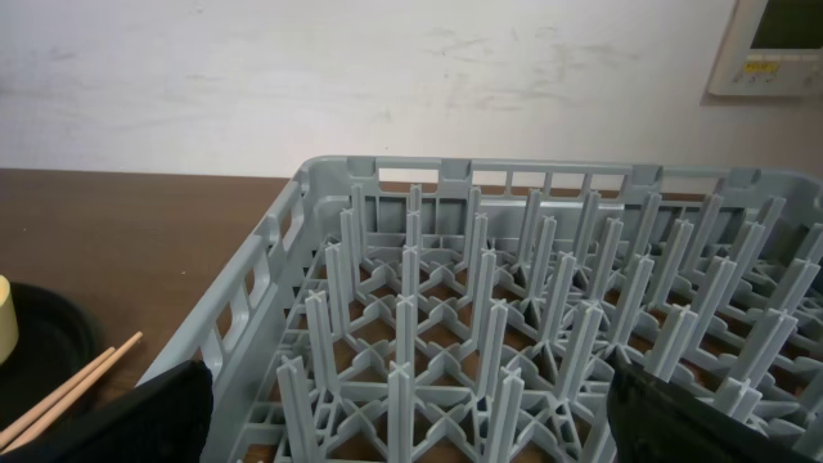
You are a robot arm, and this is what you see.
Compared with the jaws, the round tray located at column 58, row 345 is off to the left.
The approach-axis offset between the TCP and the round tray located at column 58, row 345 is 18.1 centimeters.
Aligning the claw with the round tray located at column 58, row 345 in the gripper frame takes 27.3 centimeters to the left and 14.4 centimeters down.
